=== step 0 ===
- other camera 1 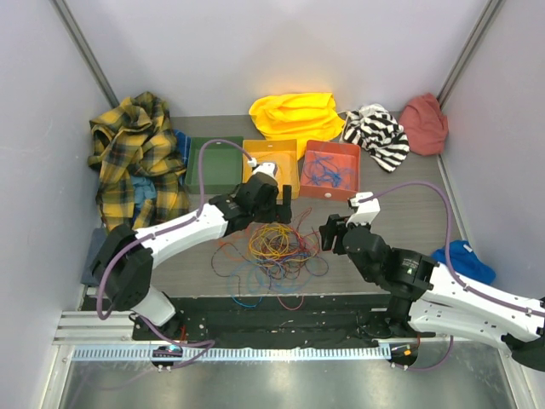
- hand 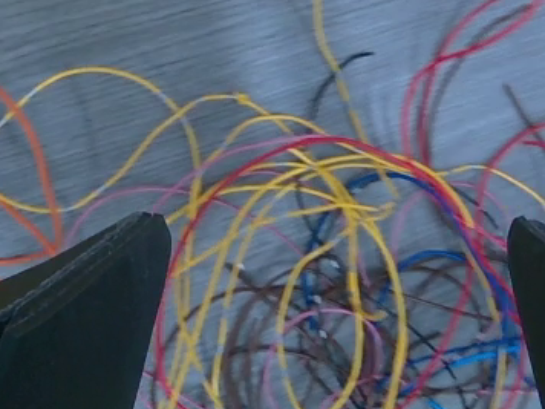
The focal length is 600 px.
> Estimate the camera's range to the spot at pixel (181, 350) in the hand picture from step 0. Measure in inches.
10.1
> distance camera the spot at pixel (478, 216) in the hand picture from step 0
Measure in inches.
10.4
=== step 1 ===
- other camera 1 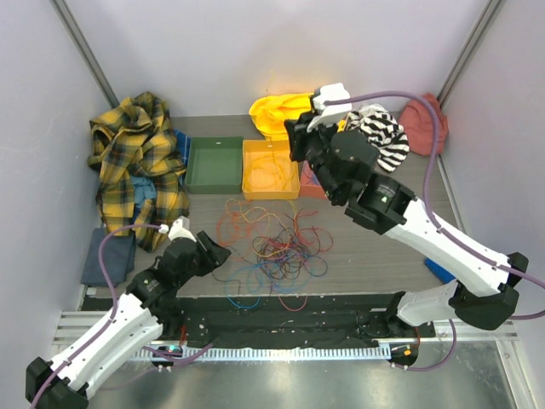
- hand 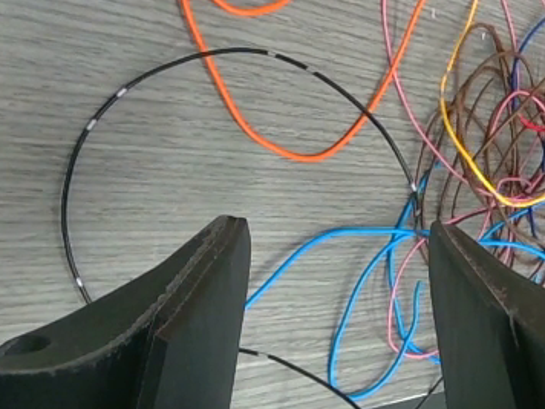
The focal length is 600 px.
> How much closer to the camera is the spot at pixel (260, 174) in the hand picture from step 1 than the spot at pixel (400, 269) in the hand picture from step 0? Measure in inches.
1.7
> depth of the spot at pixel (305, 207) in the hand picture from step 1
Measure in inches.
9.0
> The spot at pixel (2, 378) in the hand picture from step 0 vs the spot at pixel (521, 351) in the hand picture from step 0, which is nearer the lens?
spot at pixel (2, 378) in the hand picture from step 0
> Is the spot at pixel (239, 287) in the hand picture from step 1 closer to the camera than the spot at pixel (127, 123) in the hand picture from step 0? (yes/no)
Yes.
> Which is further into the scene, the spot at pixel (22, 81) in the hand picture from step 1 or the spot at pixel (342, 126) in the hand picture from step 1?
spot at pixel (342, 126) in the hand picture from step 1
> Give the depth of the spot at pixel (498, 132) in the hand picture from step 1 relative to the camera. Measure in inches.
10.0
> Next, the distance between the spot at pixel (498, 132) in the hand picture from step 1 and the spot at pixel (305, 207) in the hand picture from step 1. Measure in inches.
3.8
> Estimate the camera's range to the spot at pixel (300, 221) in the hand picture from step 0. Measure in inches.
9.9
